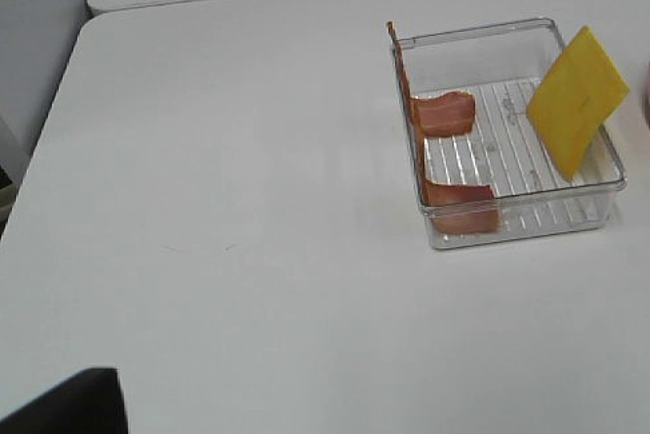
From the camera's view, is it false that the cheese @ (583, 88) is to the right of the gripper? No
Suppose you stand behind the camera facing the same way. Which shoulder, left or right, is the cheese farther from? Left
